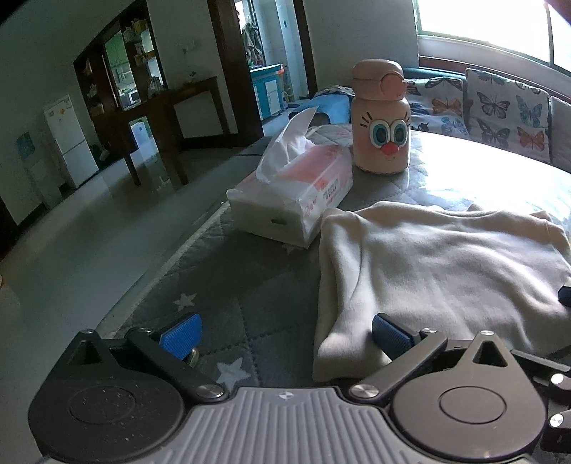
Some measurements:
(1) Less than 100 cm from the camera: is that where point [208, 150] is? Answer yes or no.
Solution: No
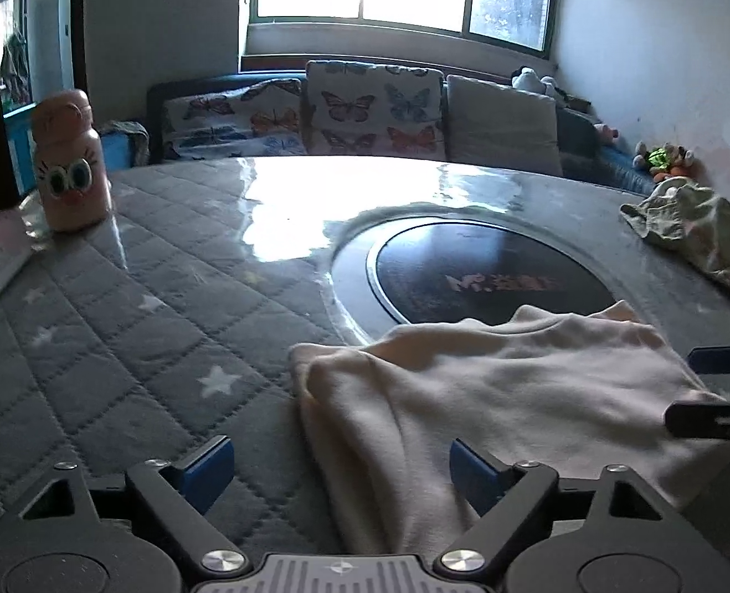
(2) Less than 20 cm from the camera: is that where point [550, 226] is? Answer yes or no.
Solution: No
